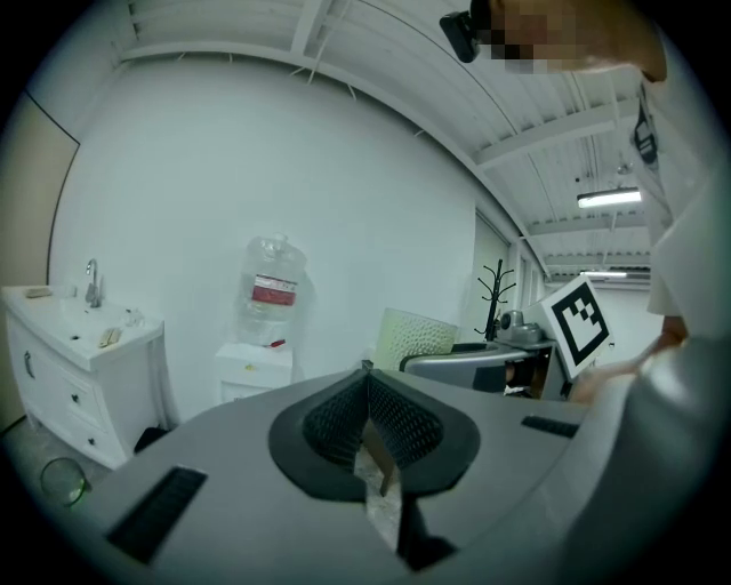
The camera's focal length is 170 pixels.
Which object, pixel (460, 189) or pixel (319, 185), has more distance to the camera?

I'd go with pixel (460, 189).

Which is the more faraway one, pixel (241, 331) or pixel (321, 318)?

Pixel (321, 318) is deeper.

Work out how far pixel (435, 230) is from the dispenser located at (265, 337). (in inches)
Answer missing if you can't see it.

That's roughly 56.3 inches.

